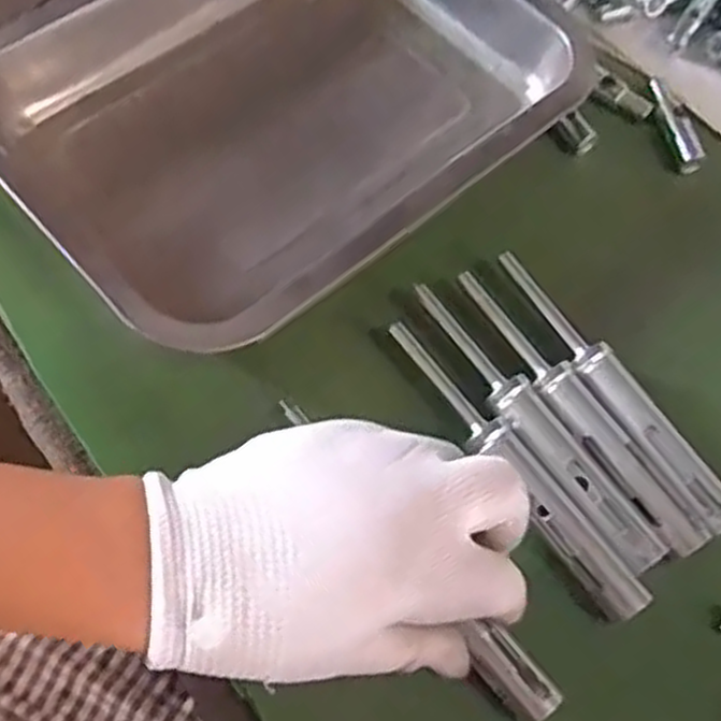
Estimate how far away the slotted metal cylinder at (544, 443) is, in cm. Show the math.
Endpoints: (417, 285), (656, 564)
Actual span: about 14.7 cm
Apparent span = sqrt((656 - 417)^2 + (564 - 285)^2) = 367 px
Focal length: about 860 px
Depth = focal length * actual span / apparent span = 860 * 14.7 / 367 = 34.4 cm
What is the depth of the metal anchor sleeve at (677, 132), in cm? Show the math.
Endpoints: (653, 78), (693, 172)
Actual span: about 4.9 cm
Apparent span = sqrt((693 - 653)^2 + (172 - 78)^2) = 102 px
Depth = focal length * actual span / apparent span = 860 * 4.9 / 102 = 41.3 cm
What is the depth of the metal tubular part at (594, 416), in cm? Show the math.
Endpoints: (464, 273), (695, 550)
Actual span: about 14.6 cm
Apparent span = sqrt((695 - 464)^2 + (550 - 273)^2) = 361 px
Depth = focal length * actual span / apparent span = 860 * 14.6 / 361 = 34.8 cm
